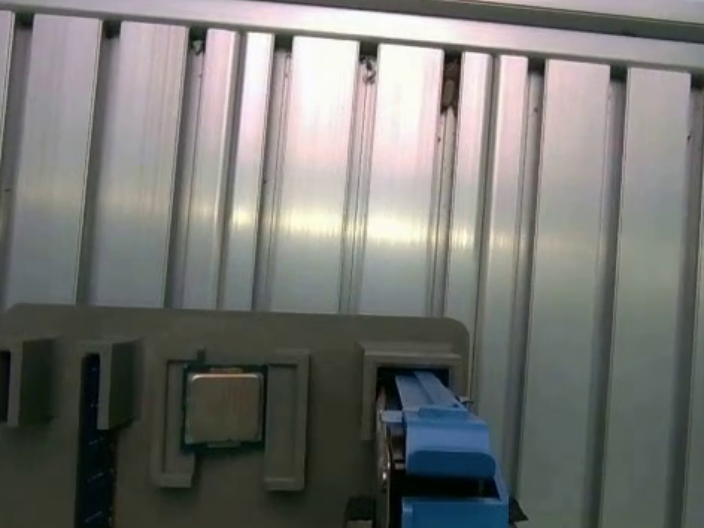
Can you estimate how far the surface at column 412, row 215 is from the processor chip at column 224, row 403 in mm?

A straight line from the processor chip at column 224, row 403 to the surface at column 412, row 215 would be 119 mm long.

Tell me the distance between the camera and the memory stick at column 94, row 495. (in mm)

The estimated depth of the memory stick at column 94, row 495 from the camera is 250 mm.

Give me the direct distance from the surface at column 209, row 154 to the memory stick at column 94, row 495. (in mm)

The vector from the surface at column 209, row 154 to the memory stick at column 94, row 495 has a length of 157 mm.

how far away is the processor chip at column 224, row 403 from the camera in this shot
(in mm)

The range from the camera to the processor chip at column 224, row 403 is 255 mm.

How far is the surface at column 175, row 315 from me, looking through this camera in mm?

In this image, the depth of the surface at column 175, row 315 is roughly 267 mm.

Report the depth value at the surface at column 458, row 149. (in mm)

The surface at column 458, row 149 lies at roughly 279 mm from the camera.

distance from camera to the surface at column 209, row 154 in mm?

In this image, the depth of the surface at column 209, row 154 is roughly 282 mm.

